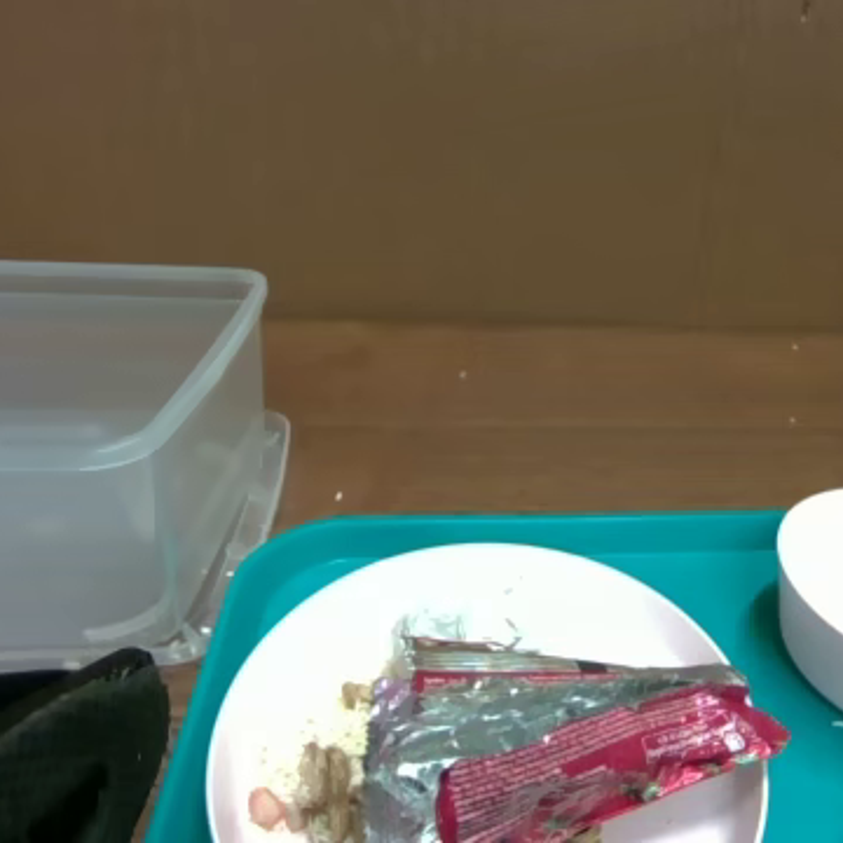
If the hand sits mid-frame, which side of it, right or left, has more room to spare because of the teal tray at column 698, row 553?

left

If you kept only the pixel columns with index above width / 2, would the part of the teal tray at column 698, row 553 still be visible?

yes

